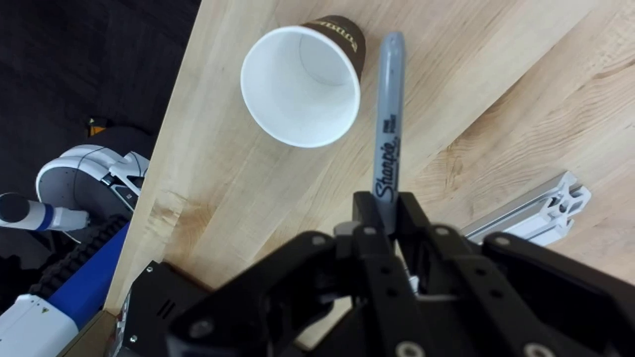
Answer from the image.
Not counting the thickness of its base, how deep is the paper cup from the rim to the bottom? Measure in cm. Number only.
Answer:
10.1
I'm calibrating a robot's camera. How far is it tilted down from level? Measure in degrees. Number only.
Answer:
51
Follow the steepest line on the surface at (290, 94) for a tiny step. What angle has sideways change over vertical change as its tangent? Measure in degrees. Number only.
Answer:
2
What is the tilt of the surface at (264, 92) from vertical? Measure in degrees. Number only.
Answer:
14
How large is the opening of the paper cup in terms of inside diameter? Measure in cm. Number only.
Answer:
8.2
